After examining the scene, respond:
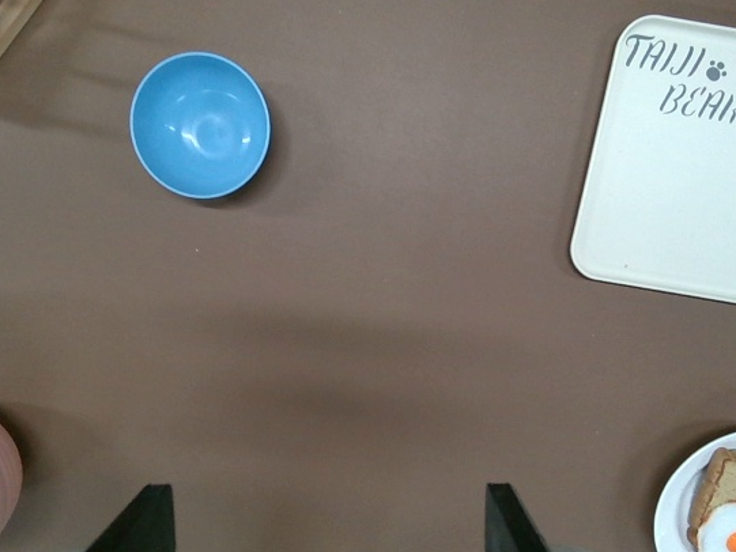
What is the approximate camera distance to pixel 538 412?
1.922 feet

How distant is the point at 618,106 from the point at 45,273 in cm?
63.6

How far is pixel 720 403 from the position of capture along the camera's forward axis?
58.0 cm

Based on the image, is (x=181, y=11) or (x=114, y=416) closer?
(x=181, y=11)

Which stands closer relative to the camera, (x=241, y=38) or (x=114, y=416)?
(x=241, y=38)

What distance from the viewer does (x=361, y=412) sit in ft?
1.936

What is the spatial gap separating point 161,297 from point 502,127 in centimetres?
40.8

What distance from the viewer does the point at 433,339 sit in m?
0.578

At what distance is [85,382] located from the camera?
0.593 metres

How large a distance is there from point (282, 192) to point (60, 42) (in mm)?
274

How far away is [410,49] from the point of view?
54.1cm

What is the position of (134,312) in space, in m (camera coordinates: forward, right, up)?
(0.582, -0.260, -0.040)

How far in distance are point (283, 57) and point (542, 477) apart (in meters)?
0.539

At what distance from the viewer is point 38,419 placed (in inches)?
23.62

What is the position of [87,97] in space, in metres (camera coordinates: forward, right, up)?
(0.554, -0.294, 0.187)

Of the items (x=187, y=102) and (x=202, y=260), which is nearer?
(x=187, y=102)

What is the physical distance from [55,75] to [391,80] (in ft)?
1.150

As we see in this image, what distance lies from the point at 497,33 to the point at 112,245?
461 millimetres

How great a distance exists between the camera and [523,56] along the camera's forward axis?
0.539 metres

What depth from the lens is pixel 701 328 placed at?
0.570 m

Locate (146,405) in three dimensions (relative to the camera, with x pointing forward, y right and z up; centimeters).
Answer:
(59.5, -25.4, -14.9)
